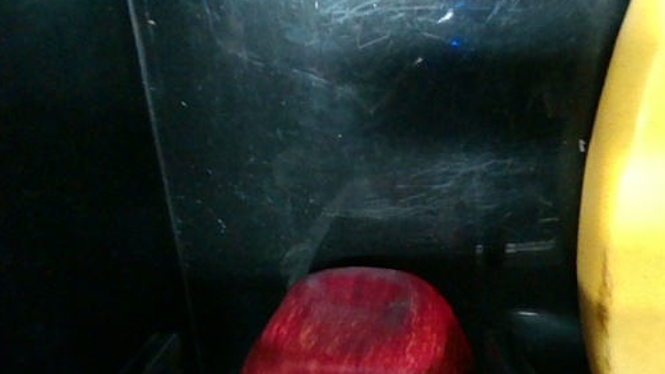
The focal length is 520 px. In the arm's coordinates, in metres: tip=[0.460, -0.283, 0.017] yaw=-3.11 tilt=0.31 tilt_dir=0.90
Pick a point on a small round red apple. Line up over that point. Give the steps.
Small round red apple: pixel (353, 369)
Where the gripper would land: (336, 343)
Gap right in the image ≈ 0.014 m
Gap up in the image ≈ 0.021 m, ignoring height (the point only appears below the landing spot because of the viewpoint)
Image right, in the arm's axes = (cos(yaw), sin(yaw)) = (cos(-3.11), sin(-3.11)) = (-1.000, -0.032)
Image up, in the arm's axes = (-sin(yaw), cos(yaw)) = (0.032, -1.000)
Move = gap right * image right + gap up * image up = 0.014 * (-1.000, -0.032) + 0.021 * (0.032, -1.000) = (-0.013, -0.021) m
New position = tip + move = (0.460, -0.283) + (-0.013, -0.021) = (0.447, -0.304) m
Distance to move = sqrt((-0.013)^2 + (-0.021)^2) = 0.025 m
Already lined up (within 0.02 m)? 0.025 >= 0.02, so no
